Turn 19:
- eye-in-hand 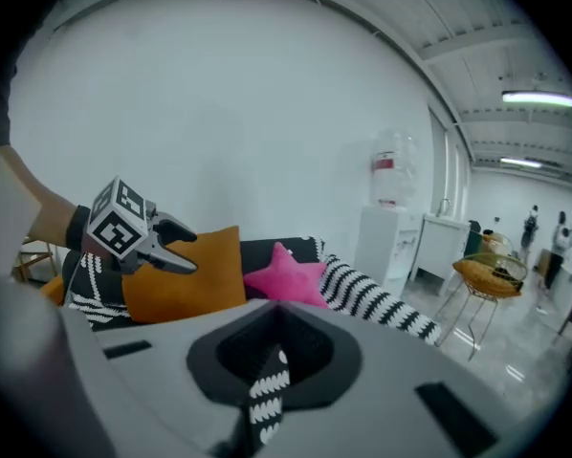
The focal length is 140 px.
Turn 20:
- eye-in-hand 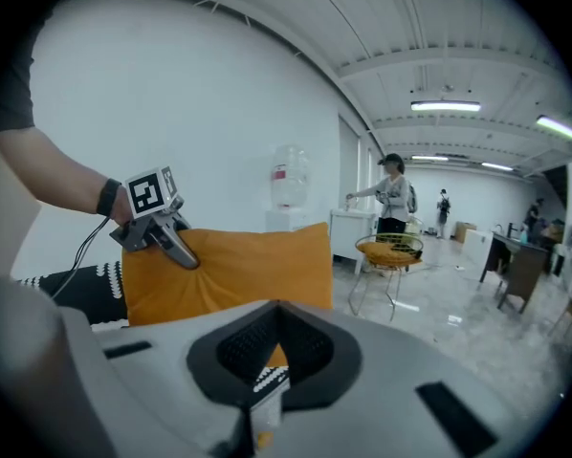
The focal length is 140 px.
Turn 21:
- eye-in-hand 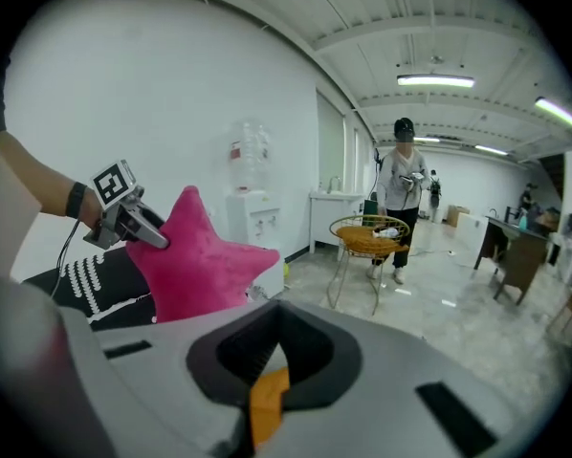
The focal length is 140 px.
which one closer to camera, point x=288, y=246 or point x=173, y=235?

point x=173, y=235

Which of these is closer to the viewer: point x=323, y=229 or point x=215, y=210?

point x=215, y=210

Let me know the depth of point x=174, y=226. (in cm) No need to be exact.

about 24 centimeters

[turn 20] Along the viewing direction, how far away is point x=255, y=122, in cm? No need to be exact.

about 95 centimeters

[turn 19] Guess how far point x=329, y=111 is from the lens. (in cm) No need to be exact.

about 72 centimeters

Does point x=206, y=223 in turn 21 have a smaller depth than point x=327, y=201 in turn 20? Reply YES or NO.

YES

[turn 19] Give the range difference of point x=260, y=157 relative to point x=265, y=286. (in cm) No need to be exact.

about 10 centimeters

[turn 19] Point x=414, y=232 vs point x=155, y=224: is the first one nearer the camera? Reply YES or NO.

NO

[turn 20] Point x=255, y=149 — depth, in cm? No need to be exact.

about 99 centimeters

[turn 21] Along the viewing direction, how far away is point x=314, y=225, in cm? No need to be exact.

about 179 centimeters

